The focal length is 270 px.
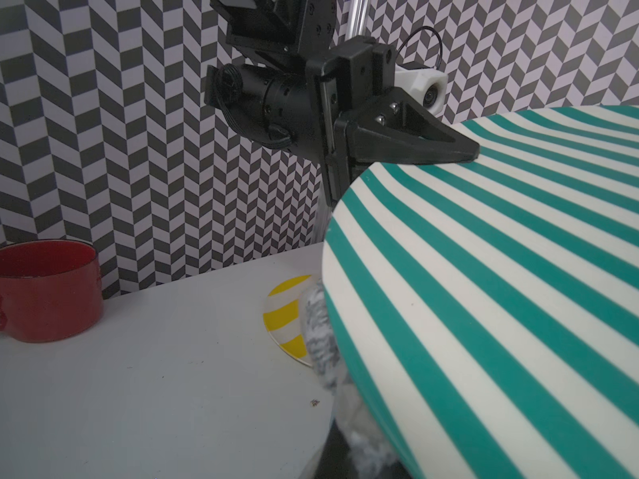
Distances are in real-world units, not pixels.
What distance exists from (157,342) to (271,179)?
372mm

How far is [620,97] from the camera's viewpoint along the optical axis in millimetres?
374

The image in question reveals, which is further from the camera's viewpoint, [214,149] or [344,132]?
[214,149]

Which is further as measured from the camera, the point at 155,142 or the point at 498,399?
the point at 155,142

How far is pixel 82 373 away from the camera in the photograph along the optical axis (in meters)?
0.324

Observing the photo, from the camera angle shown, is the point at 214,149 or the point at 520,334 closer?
the point at 520,334

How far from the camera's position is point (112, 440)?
10.56 inches

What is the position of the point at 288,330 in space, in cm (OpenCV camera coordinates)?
(-4.8, 14.2, 44.6)

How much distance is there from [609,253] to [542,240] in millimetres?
18

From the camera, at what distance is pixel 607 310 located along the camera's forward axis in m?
0.064

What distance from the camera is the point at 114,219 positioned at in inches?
17.52

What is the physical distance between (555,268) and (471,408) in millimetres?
53

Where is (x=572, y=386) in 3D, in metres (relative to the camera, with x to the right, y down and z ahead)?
(0.056, 0.031, 0.054)

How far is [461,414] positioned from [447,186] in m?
0.105

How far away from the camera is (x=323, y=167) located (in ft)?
0.625

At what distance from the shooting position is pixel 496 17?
1.505 feet

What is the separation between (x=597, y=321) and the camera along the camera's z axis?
6.2 centimetres

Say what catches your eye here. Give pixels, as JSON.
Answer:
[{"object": "fluffy grey cloth", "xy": [322, 331]}]
